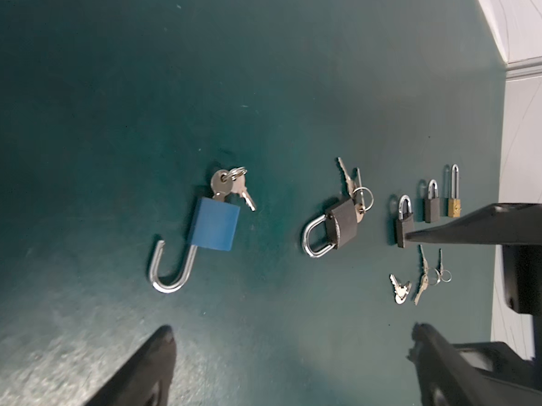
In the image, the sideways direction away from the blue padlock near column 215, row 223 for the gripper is right.
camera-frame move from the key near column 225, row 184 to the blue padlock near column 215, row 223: 0.00 m left, 0.02 m down and 0.01 m back
